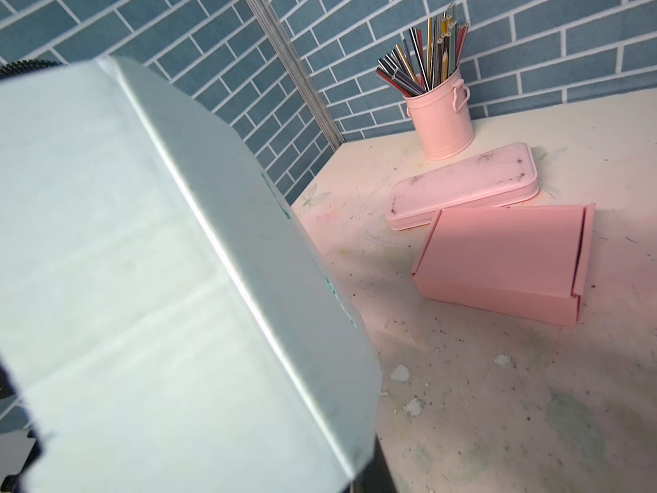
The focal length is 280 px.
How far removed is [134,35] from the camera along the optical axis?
57.1 centimetres

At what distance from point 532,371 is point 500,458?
0.07 metres

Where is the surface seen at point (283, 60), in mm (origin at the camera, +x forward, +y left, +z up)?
(753, 114, 451)

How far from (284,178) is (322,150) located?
0.16 metres

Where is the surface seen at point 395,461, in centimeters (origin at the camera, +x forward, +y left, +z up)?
(24.5, -6.2, -18.6)

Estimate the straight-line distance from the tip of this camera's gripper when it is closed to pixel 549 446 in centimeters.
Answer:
21.1

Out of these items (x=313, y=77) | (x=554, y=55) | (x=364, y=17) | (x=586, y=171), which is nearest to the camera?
(x=586, y=171)

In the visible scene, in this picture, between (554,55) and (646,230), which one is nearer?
(646,230)

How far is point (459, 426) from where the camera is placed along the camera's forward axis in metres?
0.23

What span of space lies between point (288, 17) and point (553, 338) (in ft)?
2.60

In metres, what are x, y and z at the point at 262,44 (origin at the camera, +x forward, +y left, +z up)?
(0.720, 0.160, 0.466)

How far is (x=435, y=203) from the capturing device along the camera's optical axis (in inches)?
15.38

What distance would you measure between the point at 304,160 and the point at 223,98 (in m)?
0.25

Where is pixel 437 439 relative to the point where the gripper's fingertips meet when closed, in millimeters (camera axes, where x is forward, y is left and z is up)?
(146, -93, -108)

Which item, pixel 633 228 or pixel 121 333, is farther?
pixel 633 228

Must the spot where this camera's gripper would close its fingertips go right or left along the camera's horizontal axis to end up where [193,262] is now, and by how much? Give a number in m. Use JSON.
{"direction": "left", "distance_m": 0.029}

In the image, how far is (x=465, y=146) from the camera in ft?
1.58

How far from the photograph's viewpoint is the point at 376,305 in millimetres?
373

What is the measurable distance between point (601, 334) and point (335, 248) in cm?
37.0

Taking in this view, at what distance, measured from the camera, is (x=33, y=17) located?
49.3 cm

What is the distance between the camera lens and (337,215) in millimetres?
581

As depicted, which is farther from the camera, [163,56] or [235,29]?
[235,29]

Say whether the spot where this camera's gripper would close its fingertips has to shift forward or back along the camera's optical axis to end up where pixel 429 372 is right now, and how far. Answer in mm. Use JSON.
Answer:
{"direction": "forward", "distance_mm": 186}

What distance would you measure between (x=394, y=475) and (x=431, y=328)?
138mm

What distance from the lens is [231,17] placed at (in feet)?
2.20

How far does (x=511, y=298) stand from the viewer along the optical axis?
0.25 m

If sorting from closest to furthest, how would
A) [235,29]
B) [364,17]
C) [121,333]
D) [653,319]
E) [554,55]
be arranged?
[121,333] < [653,319] < [554,55] < [364,17] < [235,29]
